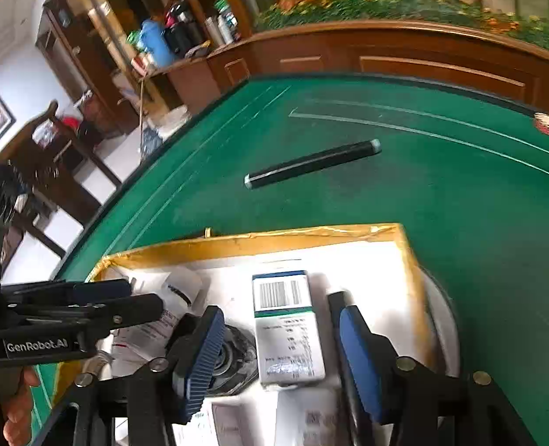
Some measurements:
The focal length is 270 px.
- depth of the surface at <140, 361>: 167 mm.
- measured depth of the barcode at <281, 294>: 158 mm.
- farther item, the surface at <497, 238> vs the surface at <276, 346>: The surface at <497, 238>.
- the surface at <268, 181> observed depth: 287 mm.
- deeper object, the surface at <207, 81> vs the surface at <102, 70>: The surface at <102, 70>.
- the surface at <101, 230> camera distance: 360 mm.
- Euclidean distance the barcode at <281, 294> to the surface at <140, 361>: 124 mm.
